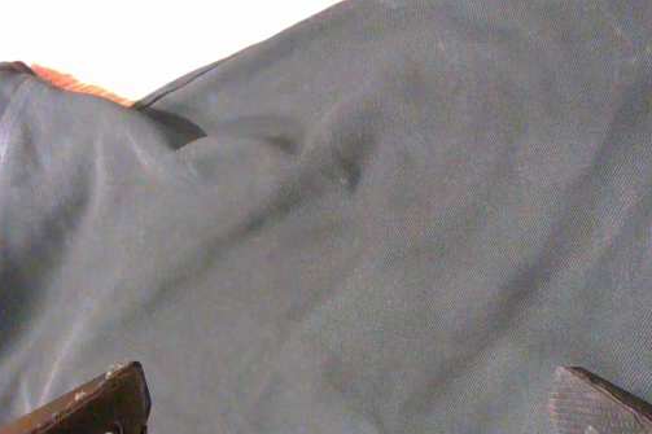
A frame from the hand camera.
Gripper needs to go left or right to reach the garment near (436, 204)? right
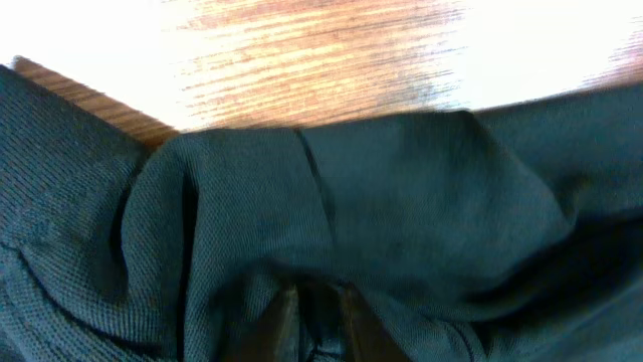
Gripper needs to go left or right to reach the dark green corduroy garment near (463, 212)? right
